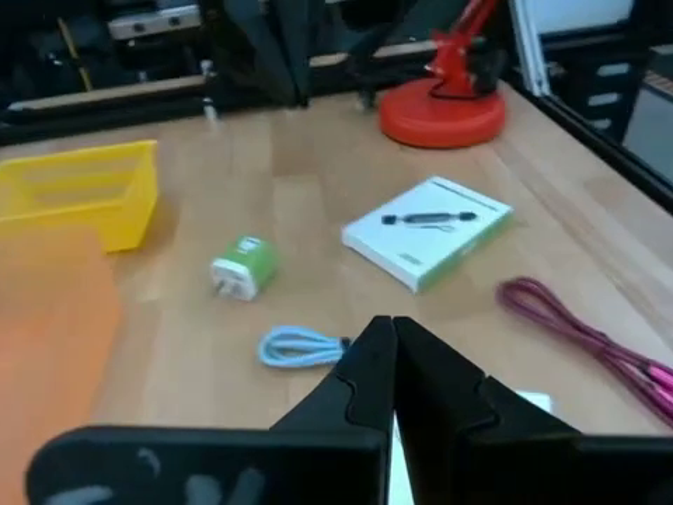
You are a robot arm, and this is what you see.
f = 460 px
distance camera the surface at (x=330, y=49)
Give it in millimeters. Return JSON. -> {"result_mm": 771}
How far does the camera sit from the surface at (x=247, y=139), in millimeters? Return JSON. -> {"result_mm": 556}
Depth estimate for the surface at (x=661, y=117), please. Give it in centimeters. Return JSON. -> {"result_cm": 209.0}
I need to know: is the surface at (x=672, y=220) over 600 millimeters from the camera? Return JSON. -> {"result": false}
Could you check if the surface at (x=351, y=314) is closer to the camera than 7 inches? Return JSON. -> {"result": false}
